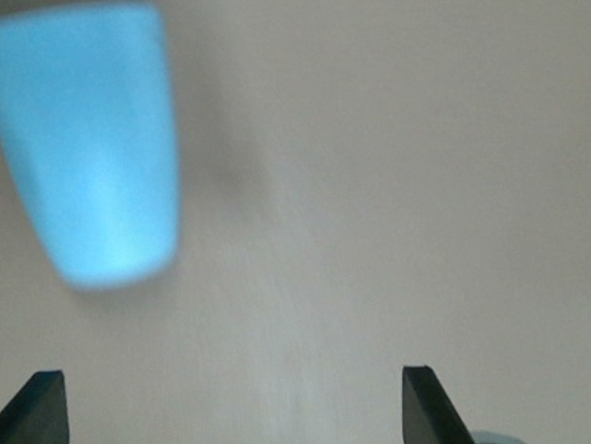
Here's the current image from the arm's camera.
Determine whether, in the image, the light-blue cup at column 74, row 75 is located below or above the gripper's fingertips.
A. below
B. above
B. above
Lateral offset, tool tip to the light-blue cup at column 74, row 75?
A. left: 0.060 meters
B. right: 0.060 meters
A. left: 0.060 meters
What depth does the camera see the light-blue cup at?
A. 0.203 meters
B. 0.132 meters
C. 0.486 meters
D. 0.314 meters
A. 0.203 meters
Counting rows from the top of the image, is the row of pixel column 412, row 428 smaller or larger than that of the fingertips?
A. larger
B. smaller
A. larger
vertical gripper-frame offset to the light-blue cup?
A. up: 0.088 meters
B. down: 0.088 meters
A. up: 0.088 meters
